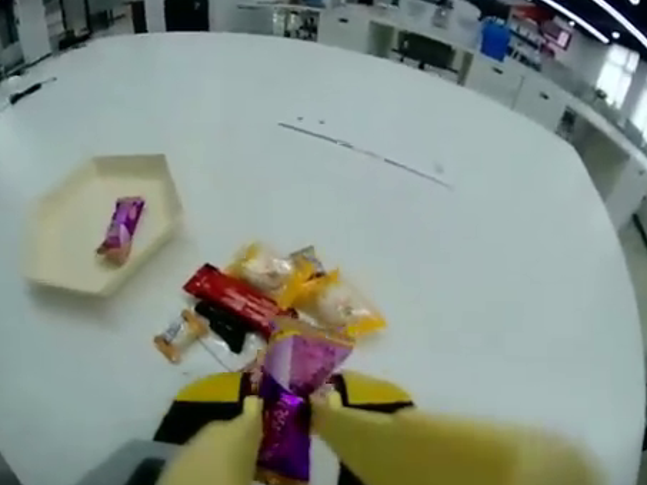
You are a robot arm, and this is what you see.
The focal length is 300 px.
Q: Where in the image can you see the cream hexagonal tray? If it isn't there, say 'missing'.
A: (63, 200)
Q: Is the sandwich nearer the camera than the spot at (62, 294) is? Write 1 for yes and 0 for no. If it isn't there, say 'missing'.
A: missing
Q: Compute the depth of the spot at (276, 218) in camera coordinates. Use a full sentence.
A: The spot at (276, 218) is at a depth of 318mm.
